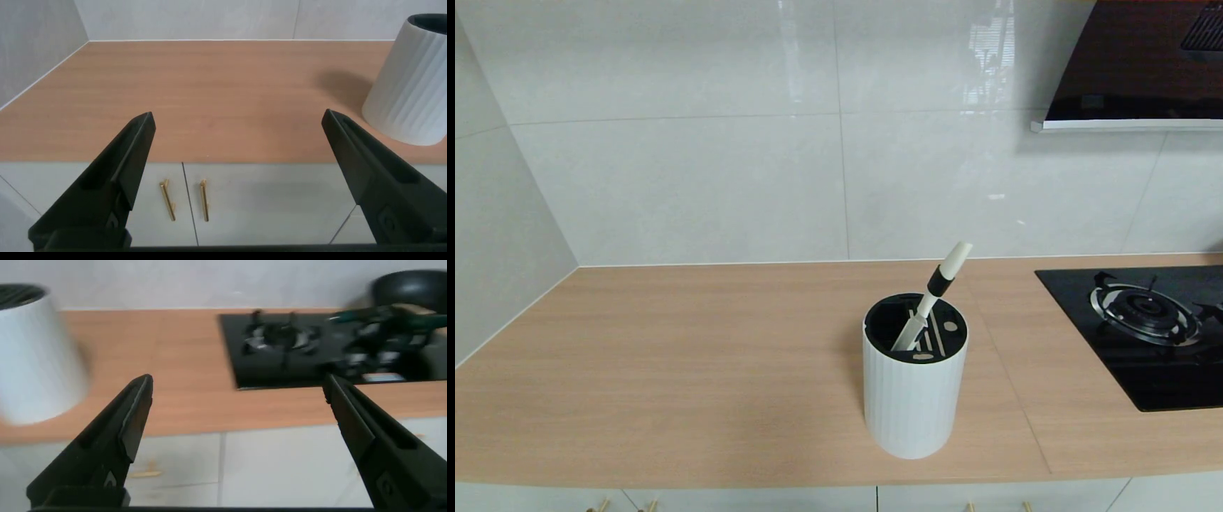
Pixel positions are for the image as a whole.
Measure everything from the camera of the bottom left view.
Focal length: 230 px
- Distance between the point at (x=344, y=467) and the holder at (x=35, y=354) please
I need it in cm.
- About 74.4 centimeters.
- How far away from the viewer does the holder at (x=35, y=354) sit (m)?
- About 0.357 meters.
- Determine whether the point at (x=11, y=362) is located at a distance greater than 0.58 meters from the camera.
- Nope.
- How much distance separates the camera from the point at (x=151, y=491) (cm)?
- About 58.6 centimeters.
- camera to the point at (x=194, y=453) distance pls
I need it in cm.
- About 48.1 centimeters.
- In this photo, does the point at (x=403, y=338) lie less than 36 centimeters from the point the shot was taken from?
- Nope.
